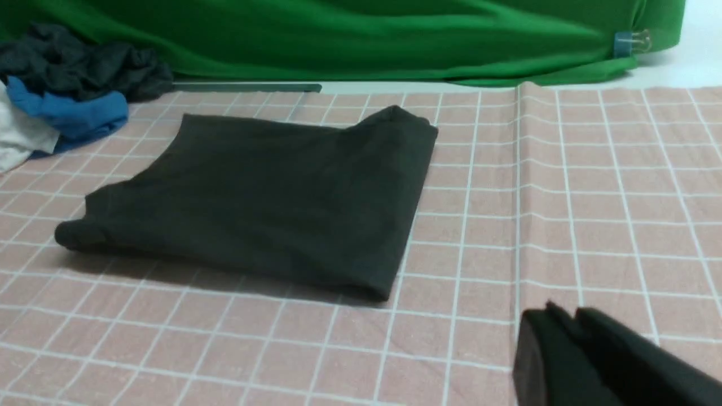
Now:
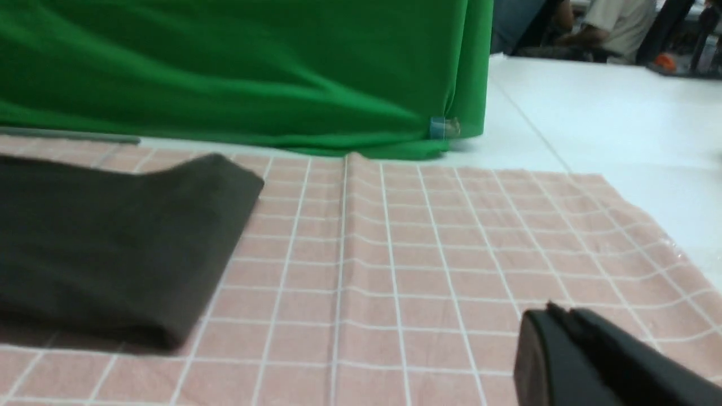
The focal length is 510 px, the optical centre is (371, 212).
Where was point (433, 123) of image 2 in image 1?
[618, 40]
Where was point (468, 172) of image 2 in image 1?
[658, 94]
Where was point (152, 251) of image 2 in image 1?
[352, 214]
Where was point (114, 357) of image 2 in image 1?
[336, 307]
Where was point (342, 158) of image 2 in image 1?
[513, 88]
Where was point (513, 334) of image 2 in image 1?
[701, 296]
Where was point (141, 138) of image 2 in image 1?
[321, 84]
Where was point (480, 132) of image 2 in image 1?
[676, 41]
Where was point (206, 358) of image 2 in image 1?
[406, 311]
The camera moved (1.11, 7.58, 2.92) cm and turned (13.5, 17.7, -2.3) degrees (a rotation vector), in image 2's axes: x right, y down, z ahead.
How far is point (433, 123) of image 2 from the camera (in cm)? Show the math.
In image 1: (618, 40)
Lens distortion: small
Without the rotation = (618, 40) rotated by (-13.5, -17.7, 2.3) degrees = (440, 182)
Shift in y = 182 - 123 = 59 px
Pixels from centre = 182 - 212 = -30 px
Depth = (focal length × move down - pixels from centre × move ahead) / shift = (510 × 7.58 - (-30) × 2.92) / 59 = (3865.8 - (-87.6)) / 59 = 3953.4 / 59 = 67.0 cm
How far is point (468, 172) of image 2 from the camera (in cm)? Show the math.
In image 1: (658, 94)
Lens distortion: small
Without the rotation = (658, 94) rotated by (-13.5, -17.7, 2.3) degrees = (474, 230)
Shift in y = 230 - 172 = 58 px
Pixels from centre = 230 - 212 = 18 px
Depth = (focal length × move down - pixels from centre × move ahead) / shift = (510 × 7.58 - 18 × 2.92) / 58 = (3865.8 - 52.56) / 58 = 3813.24 / 58 = 65.7 cm
